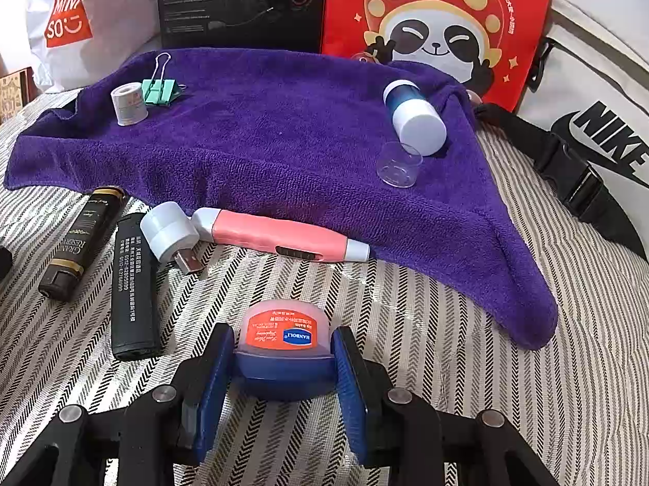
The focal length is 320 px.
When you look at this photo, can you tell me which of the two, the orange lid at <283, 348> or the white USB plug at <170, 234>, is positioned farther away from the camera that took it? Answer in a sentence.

Comparing how far the orange lid at <283, 348> and the white USB plug at <170, 234> are from the camera, the farther is the white USB plug.

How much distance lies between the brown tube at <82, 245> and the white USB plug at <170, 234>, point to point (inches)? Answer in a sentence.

The distance of the brown tube at <82, 245> from the white USB plug at <170, 234> is about 2.3 inches.

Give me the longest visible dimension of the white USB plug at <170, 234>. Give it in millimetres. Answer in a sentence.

Measured along its longest side, the white USB plug at <170, 234> is about 35 millimetres.

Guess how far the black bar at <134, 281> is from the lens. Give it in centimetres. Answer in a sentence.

The distance from the camera to the black bar at <134, 281> is 13.0 centimetres.

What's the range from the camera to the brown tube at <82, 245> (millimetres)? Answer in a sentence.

The z-distance from the camera to the brown tube at <82, 245> is 145 millimetres.

